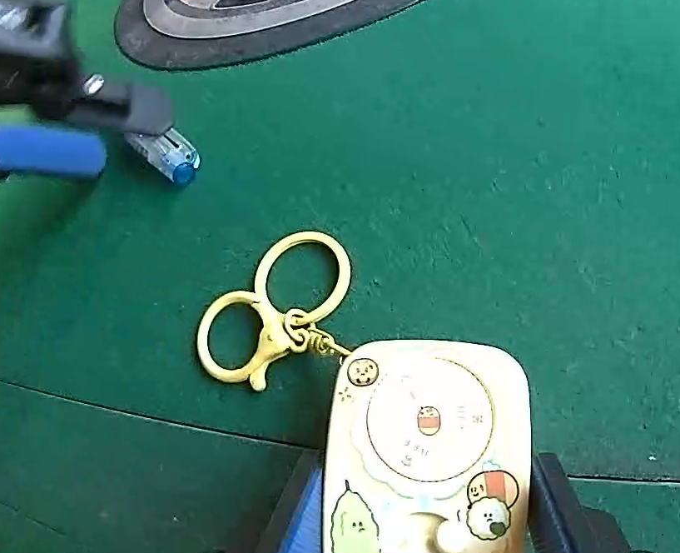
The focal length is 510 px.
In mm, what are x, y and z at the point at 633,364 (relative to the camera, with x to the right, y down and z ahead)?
(78, 22, 120)

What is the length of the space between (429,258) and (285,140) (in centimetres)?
7.2

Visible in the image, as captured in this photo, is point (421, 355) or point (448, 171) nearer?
point (421, 355)

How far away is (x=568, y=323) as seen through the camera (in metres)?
0.129

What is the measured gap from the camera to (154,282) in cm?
17.5

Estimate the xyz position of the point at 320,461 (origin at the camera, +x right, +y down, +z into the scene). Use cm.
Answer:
(-0.5, 3.9, 10.5)

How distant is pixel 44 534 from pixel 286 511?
5.25 inches

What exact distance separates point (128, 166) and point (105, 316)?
0.066m

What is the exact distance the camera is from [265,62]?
20.3 centimetres

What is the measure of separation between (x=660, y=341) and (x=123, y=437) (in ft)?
0.556

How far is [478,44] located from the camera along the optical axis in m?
0.176

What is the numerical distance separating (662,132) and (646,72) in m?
0.029

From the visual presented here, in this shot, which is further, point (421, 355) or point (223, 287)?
point (223, 287)

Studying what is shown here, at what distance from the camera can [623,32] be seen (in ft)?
0.533

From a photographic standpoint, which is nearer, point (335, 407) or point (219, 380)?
point (335, 407)

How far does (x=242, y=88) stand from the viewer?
20.0cm

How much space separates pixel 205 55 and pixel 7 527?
0.719ft

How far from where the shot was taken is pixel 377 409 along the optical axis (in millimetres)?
105

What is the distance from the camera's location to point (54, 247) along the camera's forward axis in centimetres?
20.2

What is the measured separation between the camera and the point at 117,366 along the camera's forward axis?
0.550ft

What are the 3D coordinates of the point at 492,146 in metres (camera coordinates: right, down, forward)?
(0.047, -0.043, 0.157)

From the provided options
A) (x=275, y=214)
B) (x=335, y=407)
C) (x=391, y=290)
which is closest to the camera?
(x=335, y=407)

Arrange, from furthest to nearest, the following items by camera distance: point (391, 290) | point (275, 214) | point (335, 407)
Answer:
point (275, 214)
point (391, 290)
point (335, 407)
